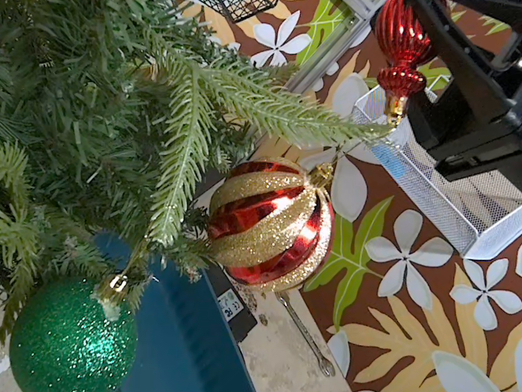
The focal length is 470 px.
From the camera's view, is it untrue that the green glitter ball seen at (74, 352) is not to the left of the red-and-gold ball seen at (268, 227)?
a. yes
b. no
a
After a quarter turn counterclockwise, is the red-and-gold ball seen at (268, 227) below or above the green glitter ball seen at (74, 352)?
a. above
b. below
a
